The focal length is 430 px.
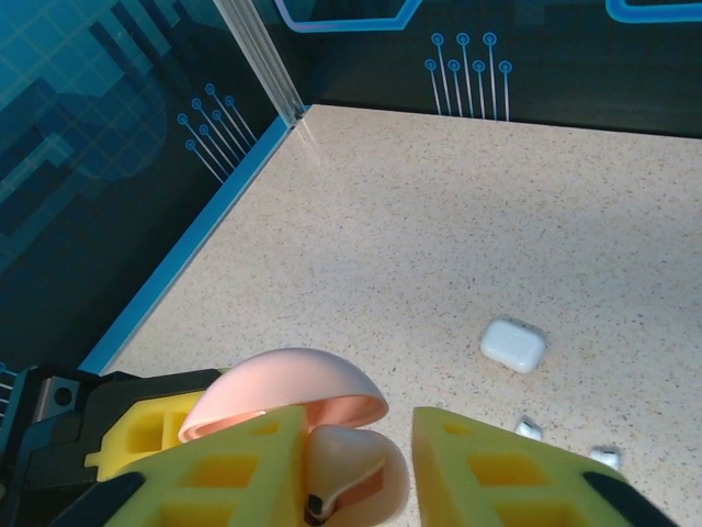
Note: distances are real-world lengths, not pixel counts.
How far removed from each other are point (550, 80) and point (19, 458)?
24.78 inches

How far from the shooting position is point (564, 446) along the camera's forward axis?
38.7cm

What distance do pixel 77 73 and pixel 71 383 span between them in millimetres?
583

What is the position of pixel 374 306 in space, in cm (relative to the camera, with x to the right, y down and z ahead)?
(2.7, 4.8, 53.5)

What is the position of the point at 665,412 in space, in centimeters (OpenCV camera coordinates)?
(27.7, 12.8, 37.6)

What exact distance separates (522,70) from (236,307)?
0.503 metres

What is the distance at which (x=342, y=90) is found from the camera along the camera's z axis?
0.765m

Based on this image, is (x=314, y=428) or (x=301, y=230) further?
(x=301, y=230)

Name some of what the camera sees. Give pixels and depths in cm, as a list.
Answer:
- pink earbud (346, 459): 8.8 cm

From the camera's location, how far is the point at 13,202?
0.545m

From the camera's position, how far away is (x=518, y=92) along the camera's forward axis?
589mm

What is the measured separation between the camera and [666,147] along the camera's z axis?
51.9 cm

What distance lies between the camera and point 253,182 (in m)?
0.754

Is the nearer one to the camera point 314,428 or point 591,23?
point 314,428

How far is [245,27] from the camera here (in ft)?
2.373

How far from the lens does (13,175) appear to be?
0.537m

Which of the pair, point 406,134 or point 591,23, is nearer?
point 591,23
